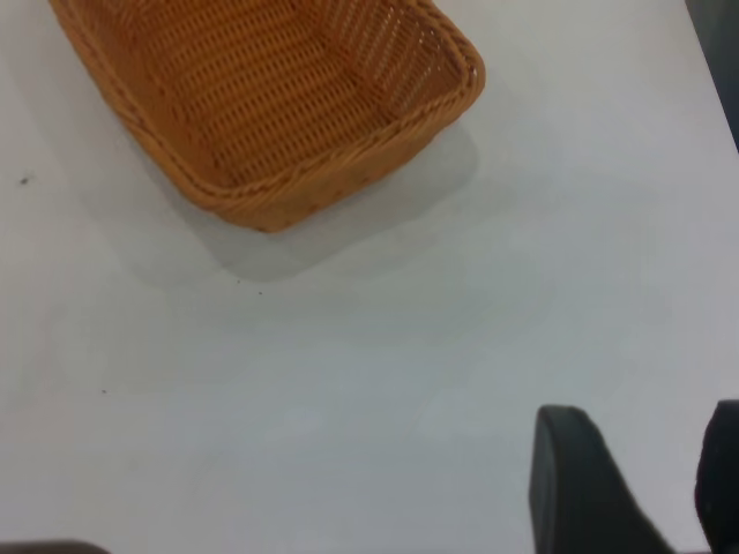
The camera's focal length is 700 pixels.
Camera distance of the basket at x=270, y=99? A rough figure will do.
0.51 m

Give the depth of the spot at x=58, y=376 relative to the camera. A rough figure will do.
0.43 m

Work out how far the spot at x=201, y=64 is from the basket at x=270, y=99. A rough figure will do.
0.06 m

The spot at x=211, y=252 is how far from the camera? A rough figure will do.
0.47 m

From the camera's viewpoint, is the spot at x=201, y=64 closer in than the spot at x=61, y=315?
No

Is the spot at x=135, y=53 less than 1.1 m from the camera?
Yes

